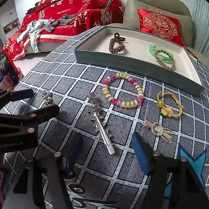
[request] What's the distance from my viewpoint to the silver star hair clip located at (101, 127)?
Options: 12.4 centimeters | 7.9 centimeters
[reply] 12.4 centimeters
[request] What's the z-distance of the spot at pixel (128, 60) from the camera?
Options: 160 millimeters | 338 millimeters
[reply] 160 millimeters
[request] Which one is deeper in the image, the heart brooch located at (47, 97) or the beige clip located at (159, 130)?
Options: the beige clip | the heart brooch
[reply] the heart brooch
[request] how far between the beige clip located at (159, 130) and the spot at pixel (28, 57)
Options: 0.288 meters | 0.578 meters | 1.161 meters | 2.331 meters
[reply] 2.331 meters
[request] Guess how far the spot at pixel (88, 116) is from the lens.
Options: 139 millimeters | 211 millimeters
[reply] 139 millimeters
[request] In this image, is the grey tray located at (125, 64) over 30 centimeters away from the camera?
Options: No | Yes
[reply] No
